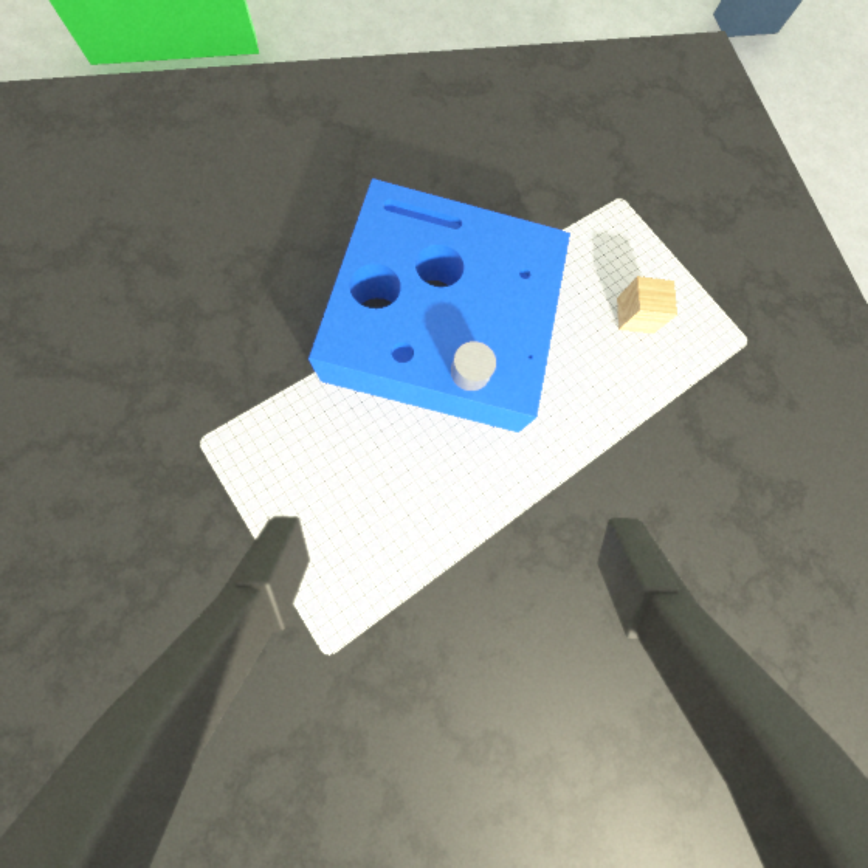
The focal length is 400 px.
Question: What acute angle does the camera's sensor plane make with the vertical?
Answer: 75 degrees

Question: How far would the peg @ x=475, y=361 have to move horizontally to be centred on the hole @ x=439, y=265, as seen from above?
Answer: 10.2 cm

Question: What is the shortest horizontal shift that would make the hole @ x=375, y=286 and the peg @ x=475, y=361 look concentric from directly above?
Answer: 11.0 cm

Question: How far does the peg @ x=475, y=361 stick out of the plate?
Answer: 2.2 cm

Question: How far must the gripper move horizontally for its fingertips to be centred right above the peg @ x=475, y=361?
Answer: 13.7 cm

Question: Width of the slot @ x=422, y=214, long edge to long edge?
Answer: 1.3 cm

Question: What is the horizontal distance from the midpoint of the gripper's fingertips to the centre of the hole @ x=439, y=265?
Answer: 23.1 cm

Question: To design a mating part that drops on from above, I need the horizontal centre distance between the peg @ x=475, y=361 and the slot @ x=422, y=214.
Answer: 15.7 cm

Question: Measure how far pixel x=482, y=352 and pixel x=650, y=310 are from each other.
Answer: 18.5 cm

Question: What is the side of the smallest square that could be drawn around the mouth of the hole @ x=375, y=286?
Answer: 4.3 cm

